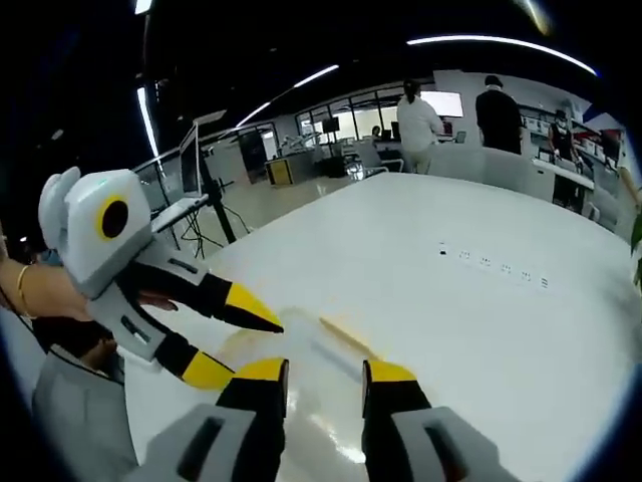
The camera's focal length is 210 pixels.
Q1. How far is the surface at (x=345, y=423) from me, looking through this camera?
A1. around 151 mm

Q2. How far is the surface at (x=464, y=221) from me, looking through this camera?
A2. around 420 mm

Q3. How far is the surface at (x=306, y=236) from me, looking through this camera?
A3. around 501 mm

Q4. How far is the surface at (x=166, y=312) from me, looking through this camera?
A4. around 344 mm

